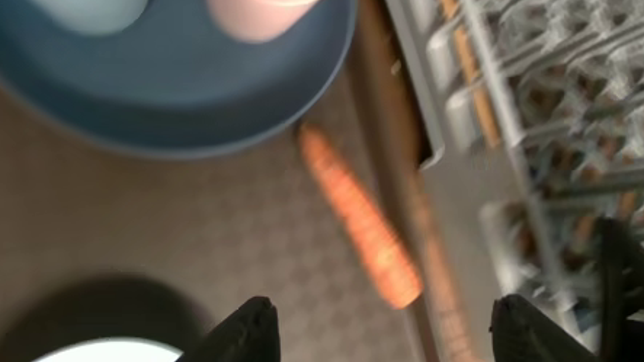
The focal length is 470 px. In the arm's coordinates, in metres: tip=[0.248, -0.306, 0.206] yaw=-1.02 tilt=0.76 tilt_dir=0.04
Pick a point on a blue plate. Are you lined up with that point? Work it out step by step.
Blue plate: pixel (169, 92)
Going straight down, the gripper lands at: (230, 267)
Gap right in the image ≈ -0.043 m
Gap up in the image ≈ 0.102 m
Image right, in the arm's axes = (cos(yaw), sin(yaw)) = (cos(-1.02), sin(-1.02)) = (0.523, -0.852)
Image up, in the arm's axes = (-sin(yaw), cos(yaw)) = (0.852, 0.523)
Move = gap right × image right + gap up × image up = -0.043 × (0.523, -0.852) + 0.102 × (0.852, 0.523) = (0.064, 0.090) m
New position = tip + move = (0.248, -0.306) + (0.064, 0.090) = (0.312, -0.216) m
Length of the move = √(0.064² + 0.090²) = 0.110 m
Lined up (within 0.02 m)? 0.110 ≥ 0.02, so no
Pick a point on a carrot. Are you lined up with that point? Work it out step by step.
Carrot: pixel (383, 255)
Going straight down, the gripper lands at: (230, 267)
Gap right in the image ≈ 0.088 m
Gap up in the image ≈ 0.008 m
Image right, in the arm's axes = (cos(yaw), sin(yaw)) = (cos(-1.02), sin(-1.02)) = (0.523, -0.852)
Image up, in the arm's axes = (-sin(yaw), cos(yaw)) = (0.852, 0.523)
Move = gap right × image right + gap up × image up = 0.088 × (0.523, -0.852) + 0.008 × (0.852, 0.523) = (0.053, -0.071) m
New position = tip + move = (0.248, -0.306) + (0.053, -0.071) = (0.301, -0.377) m
Length of the move = √(0.053² + (-0.071)²) = 0.089 m
Lined up (within 0.02 m)? 0.089 ≥ 0.02, so no
